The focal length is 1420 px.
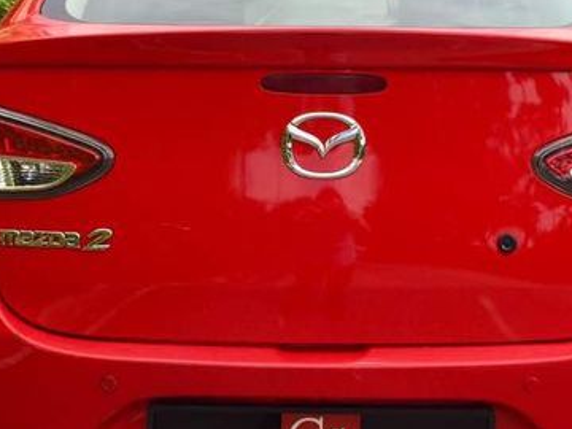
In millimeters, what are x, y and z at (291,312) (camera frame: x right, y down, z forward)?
(10, 176, 2575)

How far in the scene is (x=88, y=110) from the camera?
259 cm

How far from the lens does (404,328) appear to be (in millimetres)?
2576

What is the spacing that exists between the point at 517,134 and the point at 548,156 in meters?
0.07

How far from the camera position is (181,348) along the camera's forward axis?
2593 mm

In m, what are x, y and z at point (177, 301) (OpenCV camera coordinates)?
(-0.20, 0.16, 2.59)

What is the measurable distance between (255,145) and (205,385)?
440 mm

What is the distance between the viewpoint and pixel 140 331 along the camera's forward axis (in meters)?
2.60

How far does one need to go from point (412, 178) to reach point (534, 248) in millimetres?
257

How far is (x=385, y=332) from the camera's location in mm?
2577

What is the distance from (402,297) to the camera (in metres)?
2.56

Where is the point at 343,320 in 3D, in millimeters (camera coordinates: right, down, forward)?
(105, 191, 2575)

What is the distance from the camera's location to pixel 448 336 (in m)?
2.58

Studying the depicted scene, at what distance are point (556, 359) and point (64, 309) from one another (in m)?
0.90

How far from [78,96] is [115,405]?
57 centimetres

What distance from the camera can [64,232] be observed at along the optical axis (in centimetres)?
260

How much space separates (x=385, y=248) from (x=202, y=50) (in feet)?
1.61

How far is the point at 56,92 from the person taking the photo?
261cm
